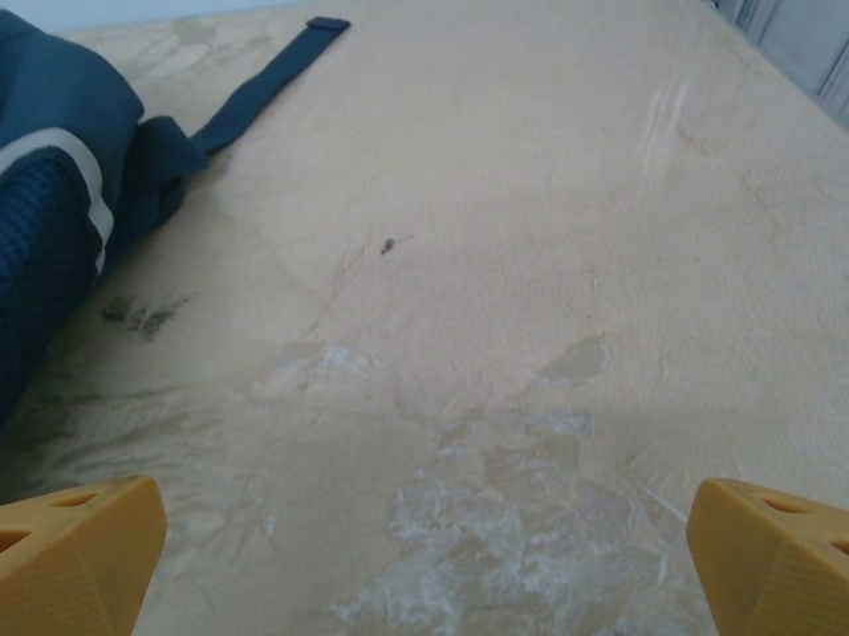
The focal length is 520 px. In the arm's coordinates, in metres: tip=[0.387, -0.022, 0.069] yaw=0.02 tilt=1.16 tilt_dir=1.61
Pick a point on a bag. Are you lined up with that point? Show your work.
Bag: at (93, 179)
Spot straight below the gripper: (435, 578)
Gap right in the image ≈ -0.101 m
Gap up in the image ≈ 0.097 m
Image right, in the arm's axes = (cos(yaw), sin(yaw)) = (cos(0.02), sin(0.02)) = (1.000, 0.020)
Image up, in the arm's axes = (-sin(yaw), cos(yaw)) = (-0.020, 1.000)
Move = gap right * image right + gap up * image up = -0.101 * (1.000, 0.020) + 0.097 * (-0.020, 1.000) = (-0.103, 0.095) m
Goal = tip + move = (0.387, -0.022) + (-0.103, 0.095) = (0.284, 0.073) m
Length of the move = sqrt((-0.103)^2 + 0.095^2) = 0.140 m
Lined up (within 0.02 m)? 0.140 >= 0.02, so no
